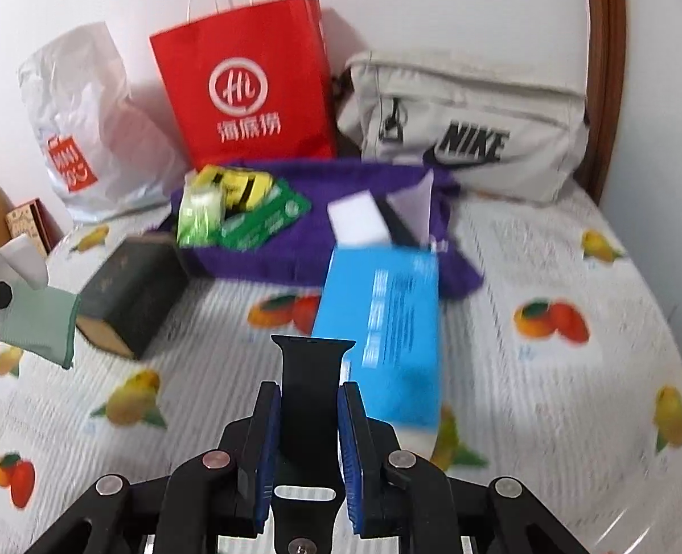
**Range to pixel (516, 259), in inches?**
14 in

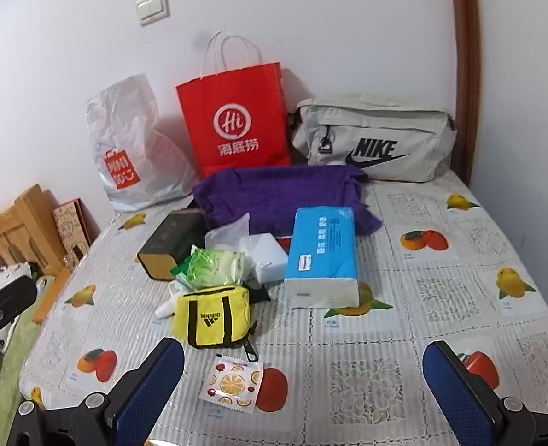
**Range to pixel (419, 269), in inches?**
15 in

